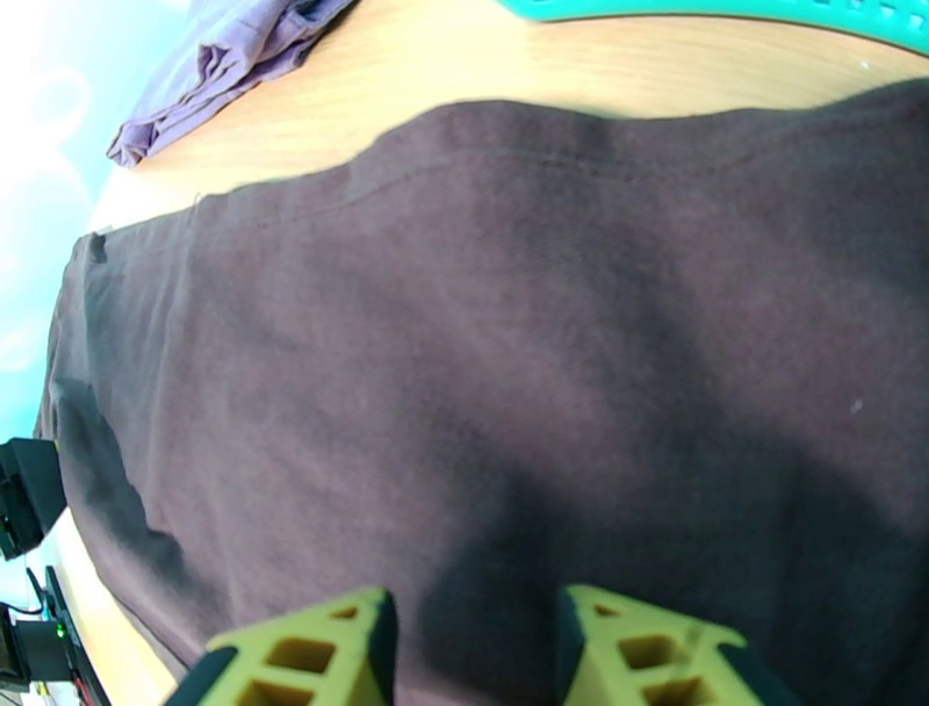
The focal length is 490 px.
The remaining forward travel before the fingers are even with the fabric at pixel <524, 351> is 3.7 cm.
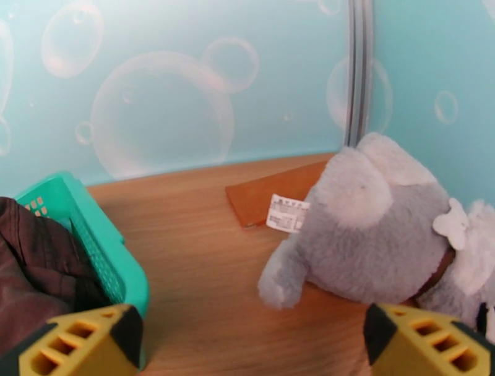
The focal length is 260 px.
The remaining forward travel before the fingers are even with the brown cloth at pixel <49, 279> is 3.8 cm.
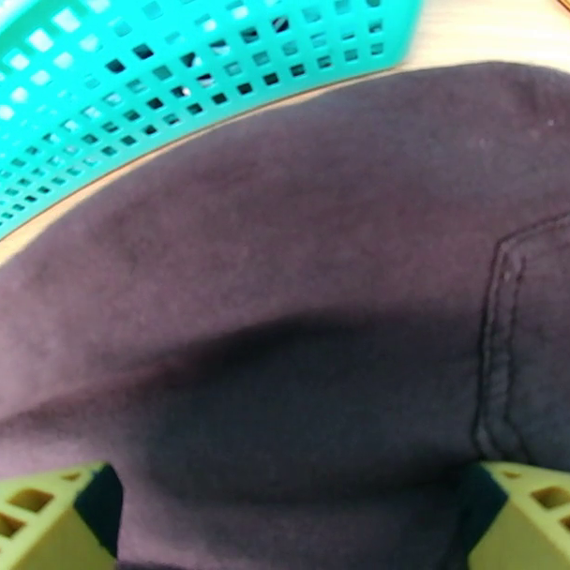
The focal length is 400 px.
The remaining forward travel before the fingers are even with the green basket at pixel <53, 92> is 6.0 cm.
